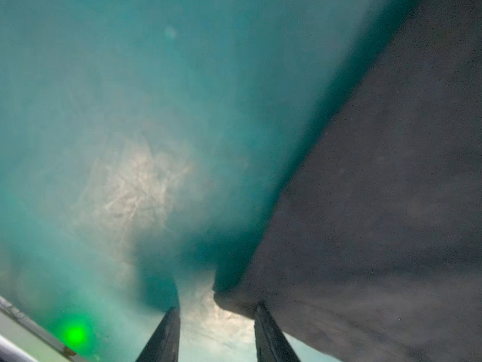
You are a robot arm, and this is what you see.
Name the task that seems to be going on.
handling or folding dark cloth
What's the z-distance of the spot at pixel x=384, y=204 from the camera (metres)? A rough figure will do. Leave out the unit.
0.08
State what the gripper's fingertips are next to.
the corner of a dark cloth
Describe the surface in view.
a shiny teal surface
Which way is the spot at pixel x=384, y=204, left or right of the gripper jaws?
right
For the gripper to line up with the spot at pixel x=384, y=204, what vertical move in the tool frame is needed (metres)? A rough figure will do.
up: 0.05
